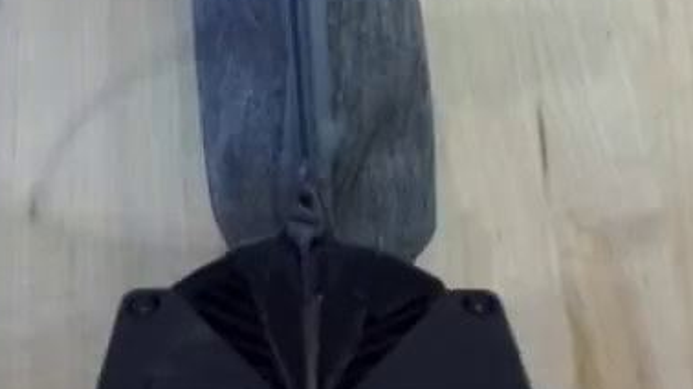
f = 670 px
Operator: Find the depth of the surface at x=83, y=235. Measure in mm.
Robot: Roughly 263 millimetres.
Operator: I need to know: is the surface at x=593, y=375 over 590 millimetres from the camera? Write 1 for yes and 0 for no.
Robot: 0
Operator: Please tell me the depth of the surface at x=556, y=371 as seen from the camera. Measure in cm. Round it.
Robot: Roughly 26 centimetres.
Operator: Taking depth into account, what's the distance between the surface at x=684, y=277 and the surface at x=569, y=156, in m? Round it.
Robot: Roughly 0.07 metres.
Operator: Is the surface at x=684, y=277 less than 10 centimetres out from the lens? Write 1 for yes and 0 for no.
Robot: 0
